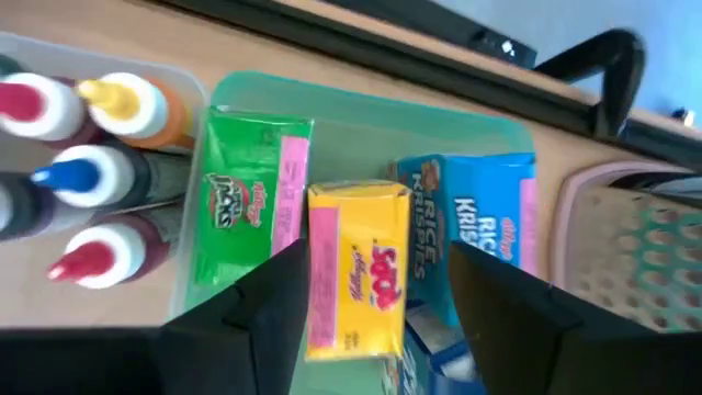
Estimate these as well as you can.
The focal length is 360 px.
Relative to the gripper, the bottle at (123, 247) is on the left.
The straight-line distance between the gripper tips and the orange packet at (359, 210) is 3 cm.
Seen from the camera, the bottle at (123, 247) lies at a depth of 16 cm.
